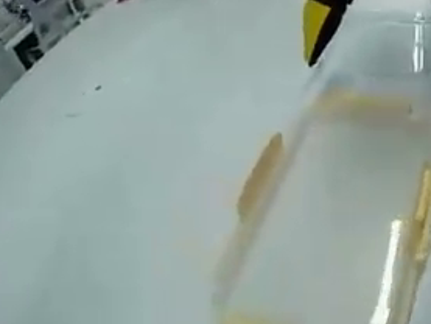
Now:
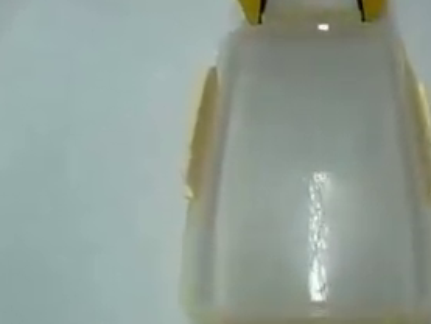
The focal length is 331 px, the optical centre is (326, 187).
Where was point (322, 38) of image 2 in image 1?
[372, 119]
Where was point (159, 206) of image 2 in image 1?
[215, 226]
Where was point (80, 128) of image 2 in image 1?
[168, 155]
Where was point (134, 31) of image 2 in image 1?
[225, 87]
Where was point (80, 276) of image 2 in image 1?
[139, 262]
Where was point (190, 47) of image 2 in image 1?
[267, 110]
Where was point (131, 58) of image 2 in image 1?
[219, 109]
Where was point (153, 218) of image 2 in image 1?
[208, 234]
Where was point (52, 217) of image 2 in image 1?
[130, 214]
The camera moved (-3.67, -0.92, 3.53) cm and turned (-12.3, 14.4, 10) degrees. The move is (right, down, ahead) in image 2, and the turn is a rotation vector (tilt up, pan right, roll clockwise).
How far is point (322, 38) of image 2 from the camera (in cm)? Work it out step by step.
In image 1: (372, 119)
Lens distortion: too large to triangulate
Estimated depth ≈ 19.1 cm
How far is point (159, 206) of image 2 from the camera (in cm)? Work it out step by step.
In image 1: (215, 226)
Lens distortion: too large to triangulate
Estimated depth ≈ 14.8 cm
